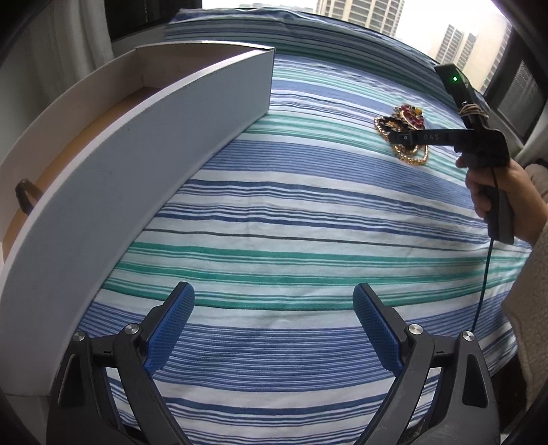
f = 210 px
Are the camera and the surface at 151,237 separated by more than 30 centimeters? no
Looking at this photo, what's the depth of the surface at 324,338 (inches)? Estimated at 5.6 inches.
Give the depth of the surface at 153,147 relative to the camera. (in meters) Close to 0.137 meters.
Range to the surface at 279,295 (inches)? Close to 6.2 inches.
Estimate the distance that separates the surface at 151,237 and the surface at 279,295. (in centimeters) roughly 12.4 centimeters
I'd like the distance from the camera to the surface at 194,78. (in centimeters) 13.1 centimeters.
